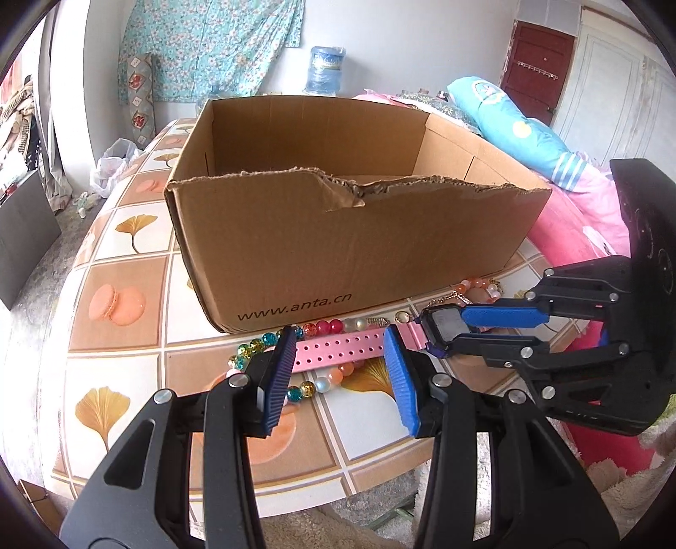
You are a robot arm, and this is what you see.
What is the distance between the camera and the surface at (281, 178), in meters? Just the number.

0.093

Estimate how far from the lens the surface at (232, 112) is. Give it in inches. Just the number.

9.2

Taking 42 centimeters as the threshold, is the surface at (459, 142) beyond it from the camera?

no

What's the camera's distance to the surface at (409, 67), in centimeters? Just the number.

171.8

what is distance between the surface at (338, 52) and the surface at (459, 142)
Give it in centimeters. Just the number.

169.5

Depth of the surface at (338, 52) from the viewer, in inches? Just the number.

52.2

